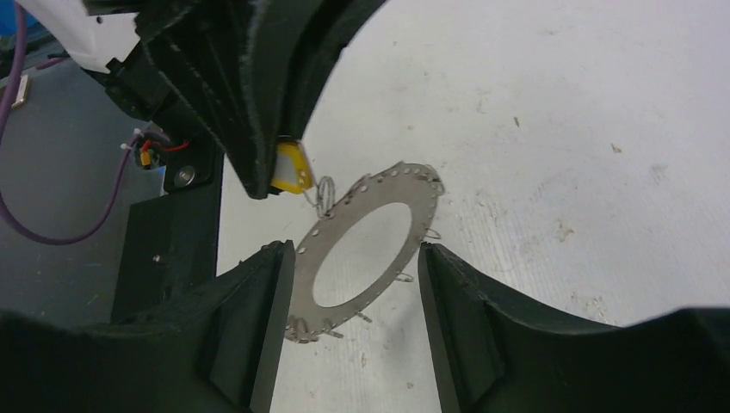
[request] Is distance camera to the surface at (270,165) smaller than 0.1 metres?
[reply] Nope
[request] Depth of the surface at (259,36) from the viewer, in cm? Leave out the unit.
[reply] 10.4
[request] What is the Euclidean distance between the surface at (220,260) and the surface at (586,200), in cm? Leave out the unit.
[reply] 37.2
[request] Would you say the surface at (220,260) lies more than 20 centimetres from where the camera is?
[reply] Yep
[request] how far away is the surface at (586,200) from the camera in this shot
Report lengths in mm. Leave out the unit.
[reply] 329
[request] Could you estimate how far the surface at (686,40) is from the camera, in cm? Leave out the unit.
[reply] 36.5
